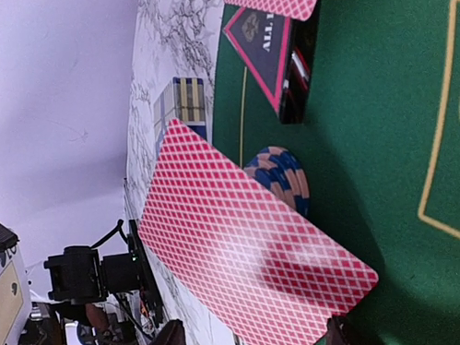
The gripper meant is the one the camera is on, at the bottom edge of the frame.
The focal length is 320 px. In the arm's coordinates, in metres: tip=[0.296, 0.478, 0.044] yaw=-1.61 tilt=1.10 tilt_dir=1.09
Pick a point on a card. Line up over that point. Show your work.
Card: at (259, 266)
Where the gripper would land: (289, 324)
Offset right in the image ≈ -0.008 m
Offset up in the image ≈ 0.022 m
Image right, in the arm's axes = (cos(yaw), sin(yaw)) = (cos(-1.61), sin(-1.61)) = (-0.039, -0.999)
Image up, in the arm's axes = (-sin(yaw), cos(yaw)) = (0.999, -0.039)
Move = offset right × image right + offset up × image up = -0.008 × (-0.039, -0.999) + 0.022 × (0.999, -0.039) = (0.022, 0.007) m
Goal = tip + move = (0.296, 0.478) + (0.022, 0.007) = (0.318, 0.485) m
Distance to move = √(0.022² + 0.007²) = 0.023 m
Lined up before moving (within 0.02 m)? 0.023 ≥ 0.02, so no
